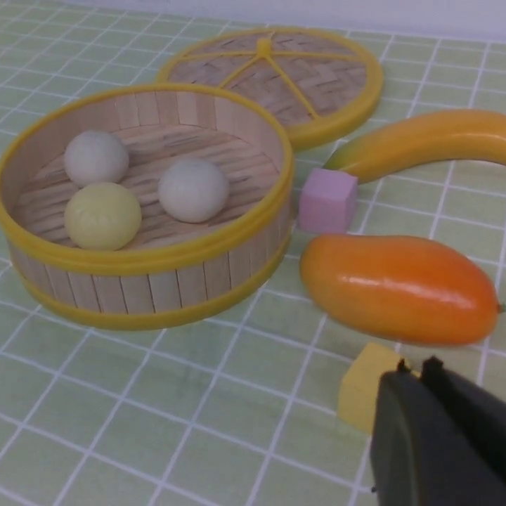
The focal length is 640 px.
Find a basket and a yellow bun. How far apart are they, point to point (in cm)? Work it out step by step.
Basket: at (190, 268), depth ≈ 39.9 cm
Yellow bun: at (103, 211), depth ≈ 43.6 cm
Offset across the image ≈ 7.0 cm
Depth offset = 43.6 − 39.9 = 3.7 cm
Distance = √(offset across the image² + depth offset²) = √(7.0² + 3.7²) = 7.9 cm
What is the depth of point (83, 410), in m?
0.390
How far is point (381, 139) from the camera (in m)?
0.510
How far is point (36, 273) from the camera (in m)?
0.432
